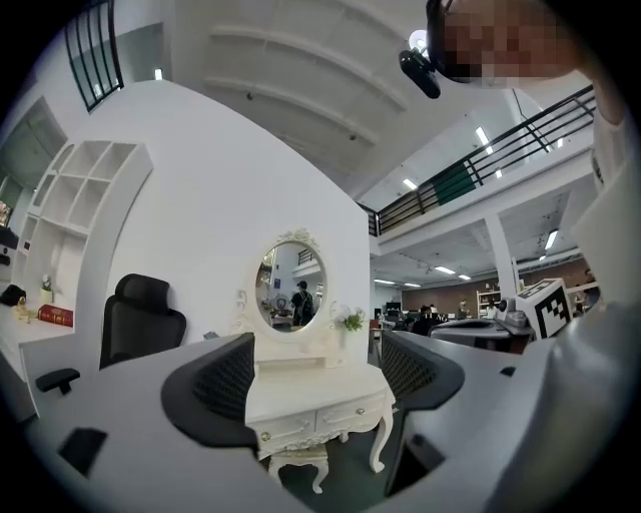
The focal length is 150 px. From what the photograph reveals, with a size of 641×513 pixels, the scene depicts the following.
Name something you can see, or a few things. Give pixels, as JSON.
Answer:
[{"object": "table", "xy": [322, 396]}]

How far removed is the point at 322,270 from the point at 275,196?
62.6 cm

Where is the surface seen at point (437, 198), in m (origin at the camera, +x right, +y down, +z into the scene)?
(2.342, -1.147, 2.490)

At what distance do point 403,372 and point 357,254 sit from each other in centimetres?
122.6

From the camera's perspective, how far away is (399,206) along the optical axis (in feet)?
10.928

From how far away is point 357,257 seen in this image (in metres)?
1.245

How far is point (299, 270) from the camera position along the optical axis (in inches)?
39.00

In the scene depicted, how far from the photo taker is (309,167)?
1301 mm

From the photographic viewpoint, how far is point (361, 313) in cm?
94.0

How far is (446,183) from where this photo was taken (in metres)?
2.349

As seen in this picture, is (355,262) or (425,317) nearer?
(355,262)

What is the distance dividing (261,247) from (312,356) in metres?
0.695

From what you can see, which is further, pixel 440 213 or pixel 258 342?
pixel 440 213

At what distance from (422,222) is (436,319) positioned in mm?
1754

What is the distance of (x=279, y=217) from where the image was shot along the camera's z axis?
3.294 feet

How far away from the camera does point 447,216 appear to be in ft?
7.016

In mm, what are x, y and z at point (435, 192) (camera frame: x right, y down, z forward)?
(2372, -1307, 2558)

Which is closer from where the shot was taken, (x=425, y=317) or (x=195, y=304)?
(x=195, y=304)
